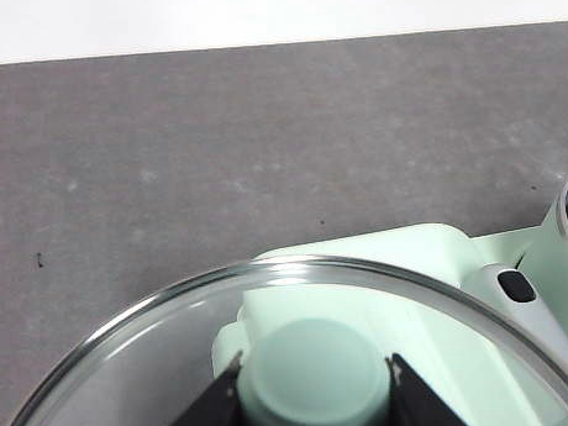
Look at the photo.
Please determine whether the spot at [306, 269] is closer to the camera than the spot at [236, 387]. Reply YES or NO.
NO
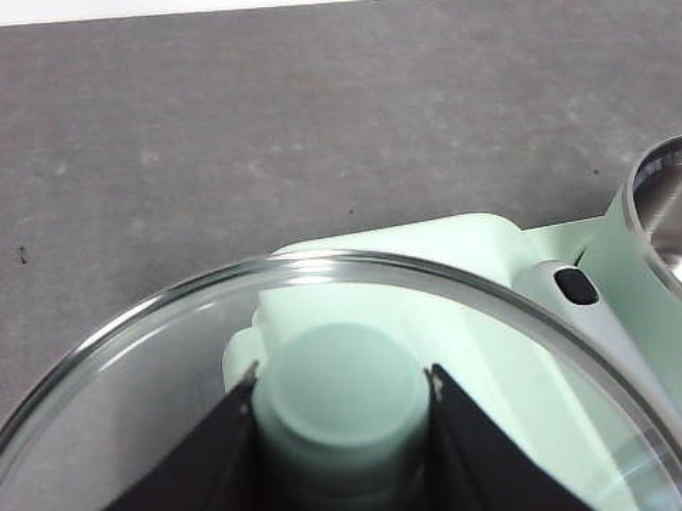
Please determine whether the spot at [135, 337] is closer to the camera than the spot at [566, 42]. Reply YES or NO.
YES
